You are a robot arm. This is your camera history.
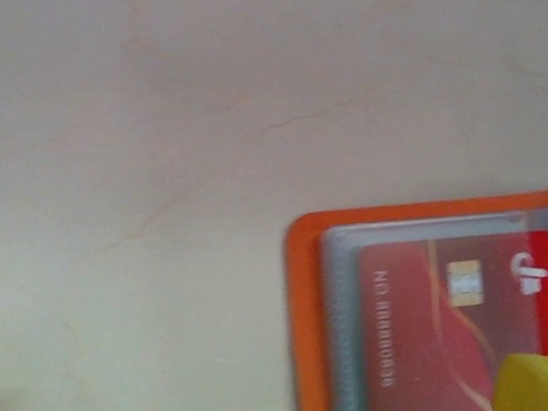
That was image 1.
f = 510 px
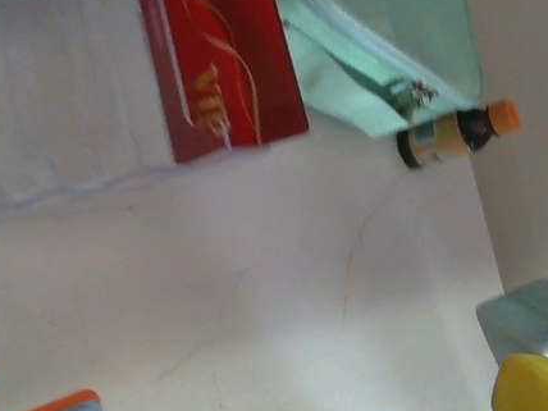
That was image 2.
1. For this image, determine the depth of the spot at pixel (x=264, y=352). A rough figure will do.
About 31 cm
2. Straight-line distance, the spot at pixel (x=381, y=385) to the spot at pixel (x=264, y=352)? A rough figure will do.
About 13 cm
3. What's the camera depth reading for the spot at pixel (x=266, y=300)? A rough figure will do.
About 32 cm
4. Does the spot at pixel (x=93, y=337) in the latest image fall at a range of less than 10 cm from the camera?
No
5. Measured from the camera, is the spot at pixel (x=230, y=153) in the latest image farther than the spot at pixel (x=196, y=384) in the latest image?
No
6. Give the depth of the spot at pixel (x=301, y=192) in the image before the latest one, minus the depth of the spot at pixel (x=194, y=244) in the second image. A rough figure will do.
-16 cm
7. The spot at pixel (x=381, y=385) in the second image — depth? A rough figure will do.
About 39 cm
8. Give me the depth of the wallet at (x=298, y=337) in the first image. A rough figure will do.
About 12 cm
